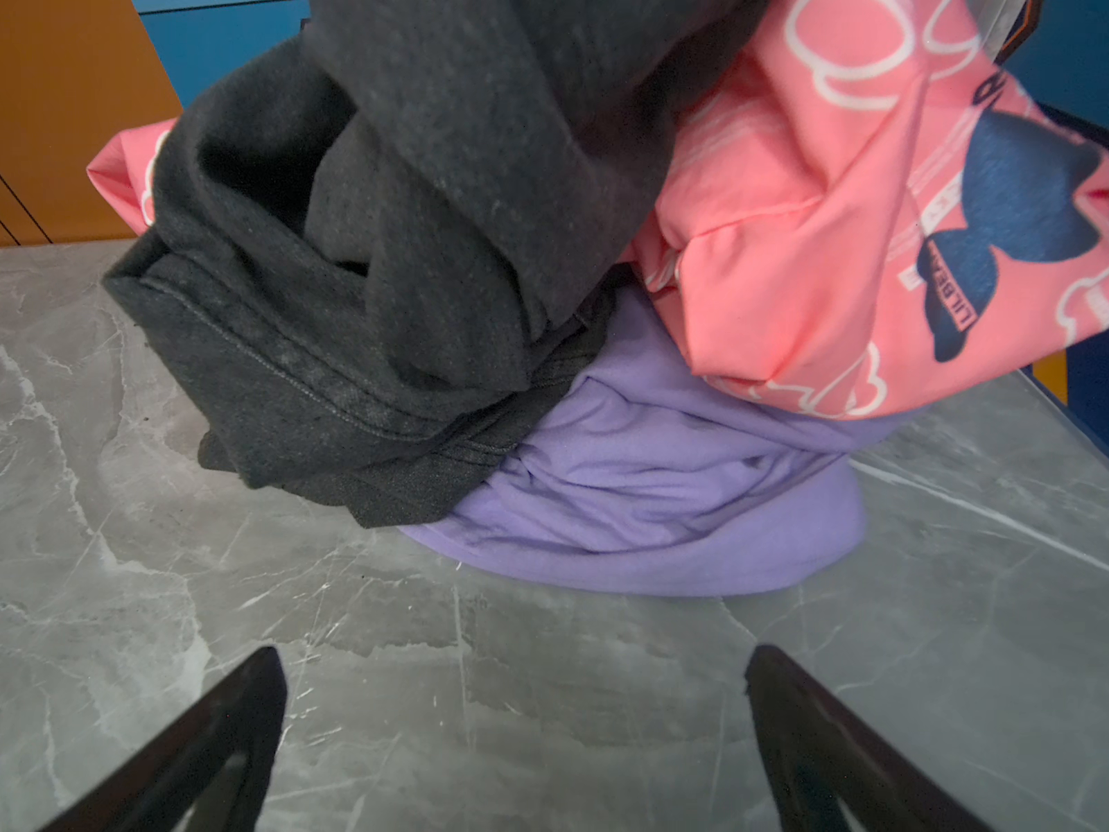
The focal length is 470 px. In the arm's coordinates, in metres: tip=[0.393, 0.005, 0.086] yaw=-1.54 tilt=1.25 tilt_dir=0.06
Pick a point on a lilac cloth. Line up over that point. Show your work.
Lilac cloth: at (667, 489)
Where the gripper would land: (529, 754)
Gap right in the picture ≈ 0.058 m
Gap up in the picture ≈ 0.077 m
Picture right, in the arm's axes = (cos(yaw), sin(yaw)) = (cos(-1.54), sin(-1.54)) = (0.031, -1.000)
Picture up, in the arm's axes = (-sin(yaw), cos(yaw)) = (1.000, 0.031)
Move = gap right * picture right + gap up * picture up = 0.058 * (0.031, -1.000) + 0.077 * (1.000, 0.031) = (0.079, -0.056) m
Target = tip + move = (0.393, 0.005) + (0.079, -0.056) = (0.472, -0.051) m
Distance to move = sqrt(0.079^2 + (-0.056)^2) = 0.097 m
Lined up before moving (within 0.02 m)? 0.097 >= 0.02, so no
